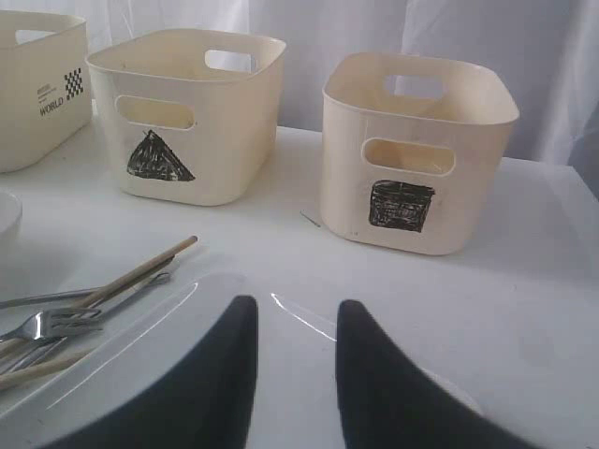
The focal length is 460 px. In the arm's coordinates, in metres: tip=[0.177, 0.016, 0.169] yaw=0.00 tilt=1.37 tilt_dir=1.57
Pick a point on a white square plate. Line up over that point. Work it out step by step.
White square plate: pixel (140, 337)
Spot straight below the gripper: below the image
Offset right in the image ~ -0.104 m
Offset up in the image ~ 0.146 m
Image right, in the arm's axes = (cos(yaw), sin(yaw)) = (cos(0.00), sin(0.00)) = (1.000, 0.000)
Image up, in the arm's axes = (-sin(yaw), cos(yaw)) = (0.000, 1.000)
Move = offset right * image right + offset up * image up = -0.104 * (1.000, 0.000) + 0.146 * (0.000, 1.000) = (-0.104, 0.146) m
New position = tip + move = (0.177, 0.016) + (-0.104, 0.146) = (0.073, 0.162) m
Length of the move = sqrt((-0.104)**2 + 0.146**2) = 0.179 m
Lined up before the move (within 0.02 m)? 0.179 >= 0.02, so no
